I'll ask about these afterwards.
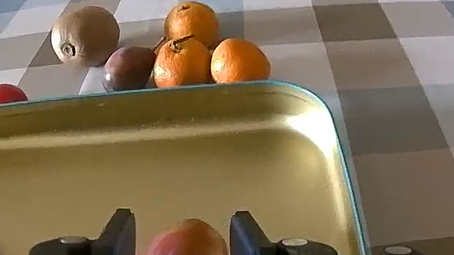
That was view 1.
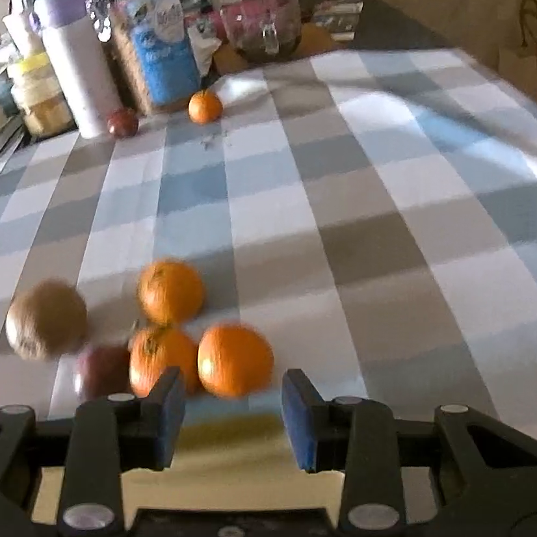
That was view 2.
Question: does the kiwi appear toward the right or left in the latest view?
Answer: Left

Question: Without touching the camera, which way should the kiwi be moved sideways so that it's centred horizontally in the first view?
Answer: Right

